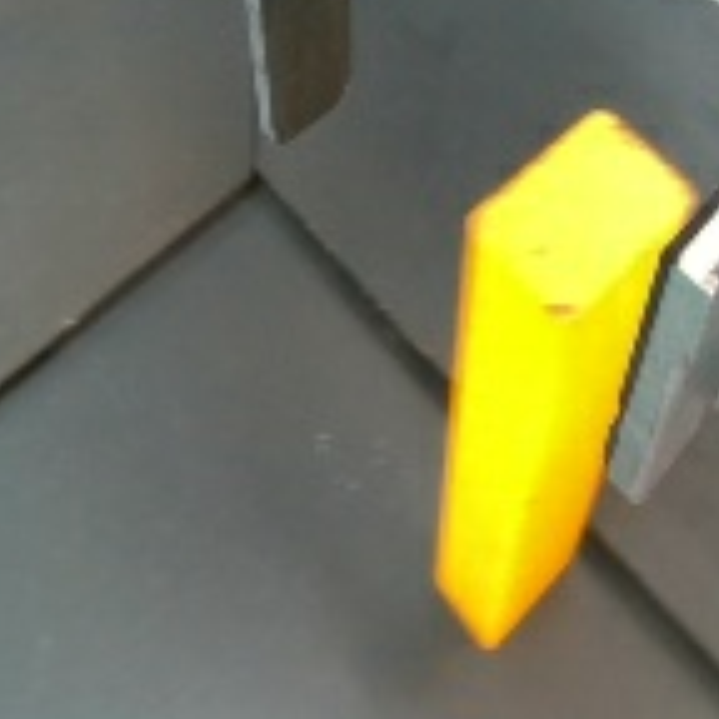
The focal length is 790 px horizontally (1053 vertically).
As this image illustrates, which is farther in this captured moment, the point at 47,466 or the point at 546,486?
the point at 47,466

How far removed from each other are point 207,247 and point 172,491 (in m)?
0.10

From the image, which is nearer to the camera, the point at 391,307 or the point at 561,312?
the point at 561,312

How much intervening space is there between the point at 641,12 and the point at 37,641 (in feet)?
0.96

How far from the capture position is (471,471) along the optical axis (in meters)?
0.24

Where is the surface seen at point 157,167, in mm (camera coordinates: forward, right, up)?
(375, -94, 67)

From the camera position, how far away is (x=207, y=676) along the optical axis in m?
0.29

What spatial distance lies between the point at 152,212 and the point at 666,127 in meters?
0.23

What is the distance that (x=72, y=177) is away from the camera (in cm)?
35.6

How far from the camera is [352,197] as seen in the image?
14.46 inches

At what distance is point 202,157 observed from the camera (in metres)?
0.39

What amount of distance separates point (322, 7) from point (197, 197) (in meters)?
0.26

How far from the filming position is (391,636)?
0.30m

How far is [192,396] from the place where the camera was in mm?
349

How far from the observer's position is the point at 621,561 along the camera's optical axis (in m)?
0.31

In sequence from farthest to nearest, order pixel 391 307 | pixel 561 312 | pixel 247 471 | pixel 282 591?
pixel 391 307 → pixel 247 471 → pixel 282 591 → pixel 561 312

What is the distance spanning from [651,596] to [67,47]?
0.991ft

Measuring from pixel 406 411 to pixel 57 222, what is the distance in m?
0.17

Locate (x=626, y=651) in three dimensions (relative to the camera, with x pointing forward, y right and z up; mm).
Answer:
(290, 102, -84)

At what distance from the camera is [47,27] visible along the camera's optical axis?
1.141 feet

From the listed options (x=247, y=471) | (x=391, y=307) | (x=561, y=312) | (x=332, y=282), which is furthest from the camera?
(x=332, y=282)

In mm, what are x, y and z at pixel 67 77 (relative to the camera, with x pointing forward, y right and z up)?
(353, -127, 92)

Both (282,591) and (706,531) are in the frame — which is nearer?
(706,531)
